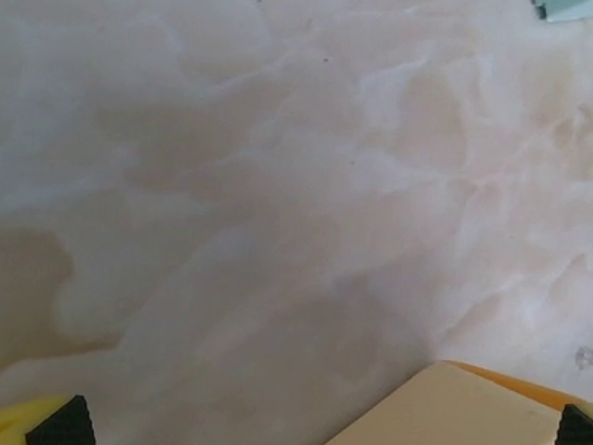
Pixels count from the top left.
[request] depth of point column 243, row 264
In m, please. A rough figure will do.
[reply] 0.12 metres.
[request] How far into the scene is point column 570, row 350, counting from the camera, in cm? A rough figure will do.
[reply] 17 centimetres.
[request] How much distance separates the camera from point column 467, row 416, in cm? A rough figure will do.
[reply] 12 centimetres.
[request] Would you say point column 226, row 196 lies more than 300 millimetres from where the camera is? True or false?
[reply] False.
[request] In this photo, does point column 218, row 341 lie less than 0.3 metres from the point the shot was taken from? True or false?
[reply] True.
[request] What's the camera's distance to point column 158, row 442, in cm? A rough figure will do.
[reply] 11 centimetres.
